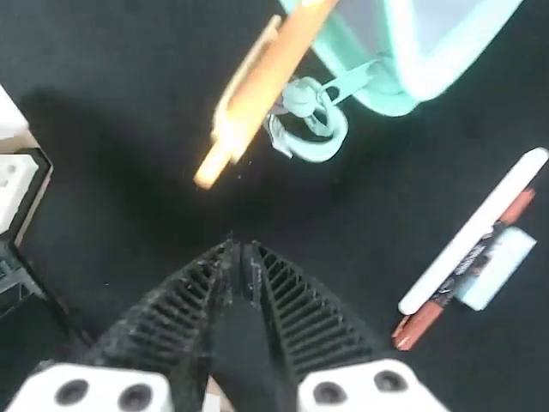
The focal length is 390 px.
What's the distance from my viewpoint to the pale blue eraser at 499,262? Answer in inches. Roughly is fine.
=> 10 in
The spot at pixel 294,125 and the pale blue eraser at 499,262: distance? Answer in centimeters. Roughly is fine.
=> 17 cm
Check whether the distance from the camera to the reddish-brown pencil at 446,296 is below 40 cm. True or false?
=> true
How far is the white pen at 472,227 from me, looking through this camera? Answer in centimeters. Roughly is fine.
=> 26 cm
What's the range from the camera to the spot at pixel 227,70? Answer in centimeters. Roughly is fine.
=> 24 cm
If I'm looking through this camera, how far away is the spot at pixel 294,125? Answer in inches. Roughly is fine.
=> 10 in
